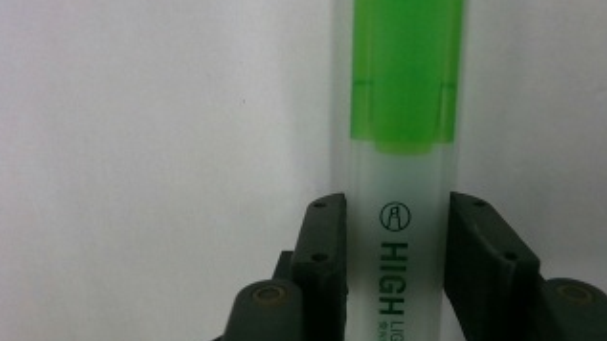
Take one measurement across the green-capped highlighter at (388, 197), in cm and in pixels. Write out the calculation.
Physical span ≈ 2.1 cm
Edge pixels: (347, 196), (446, 200)
Span in pixels = √((446 − 347)² + (200 − 196)²) = 99 px
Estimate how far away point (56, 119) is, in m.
0.11
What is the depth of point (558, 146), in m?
0.11
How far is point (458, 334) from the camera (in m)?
0.11
